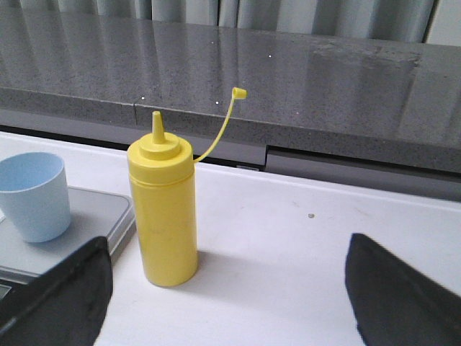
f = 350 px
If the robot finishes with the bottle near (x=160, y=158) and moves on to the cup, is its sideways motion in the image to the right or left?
Left
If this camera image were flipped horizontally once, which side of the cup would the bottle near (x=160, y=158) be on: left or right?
Left
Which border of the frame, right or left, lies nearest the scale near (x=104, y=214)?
Left
